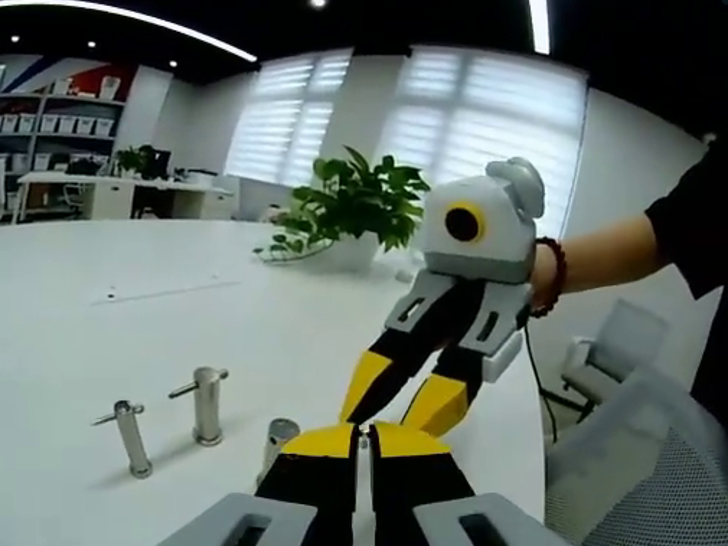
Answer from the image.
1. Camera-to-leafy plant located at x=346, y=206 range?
roughly 32.3 in
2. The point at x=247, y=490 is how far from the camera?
roughly 6.5 in
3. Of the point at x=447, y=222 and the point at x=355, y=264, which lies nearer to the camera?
the point at x=447, y=222
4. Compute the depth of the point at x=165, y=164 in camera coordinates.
roughly 119.2 in
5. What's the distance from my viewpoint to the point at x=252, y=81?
roughly 152.9 in
